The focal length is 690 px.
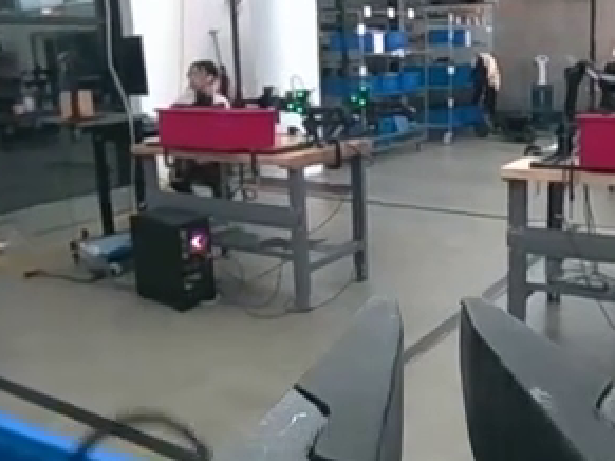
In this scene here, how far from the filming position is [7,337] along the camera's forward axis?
12.083ft

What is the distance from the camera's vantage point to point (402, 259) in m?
4.428

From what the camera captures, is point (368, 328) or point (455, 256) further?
point (455, 256)

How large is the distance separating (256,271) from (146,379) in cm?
137.5

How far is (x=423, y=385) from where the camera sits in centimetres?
288.5

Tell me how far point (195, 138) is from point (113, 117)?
109.9cm

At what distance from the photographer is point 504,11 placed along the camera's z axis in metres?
5.579

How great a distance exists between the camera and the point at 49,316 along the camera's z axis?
393.1 cm

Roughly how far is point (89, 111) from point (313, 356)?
264.1 cm

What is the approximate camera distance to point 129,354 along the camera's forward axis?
3399mm

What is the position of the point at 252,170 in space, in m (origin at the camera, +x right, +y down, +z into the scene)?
(-0.275, -0.313, 3.604)

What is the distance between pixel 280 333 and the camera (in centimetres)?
348.0

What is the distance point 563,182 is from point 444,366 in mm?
957

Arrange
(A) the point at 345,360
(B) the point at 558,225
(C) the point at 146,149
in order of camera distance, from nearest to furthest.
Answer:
(A) the point at 345,360 → (B) the point at 558,225 → (C) the point at 146,149

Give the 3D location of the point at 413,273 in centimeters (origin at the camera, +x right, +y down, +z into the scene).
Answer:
(64.5, 26.0, 415.2)

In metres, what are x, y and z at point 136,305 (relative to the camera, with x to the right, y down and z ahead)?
(-0.941, 0.414, 3.977)

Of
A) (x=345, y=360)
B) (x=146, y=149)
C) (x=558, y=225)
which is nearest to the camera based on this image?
(x=345, y=360)

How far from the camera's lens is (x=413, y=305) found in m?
3.683

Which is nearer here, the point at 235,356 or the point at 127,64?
the point at 235,356

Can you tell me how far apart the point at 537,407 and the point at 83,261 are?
483.5cm

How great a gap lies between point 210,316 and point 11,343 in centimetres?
97.3

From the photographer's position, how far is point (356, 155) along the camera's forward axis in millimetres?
3922

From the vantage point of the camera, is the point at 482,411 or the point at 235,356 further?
the point at 235,356
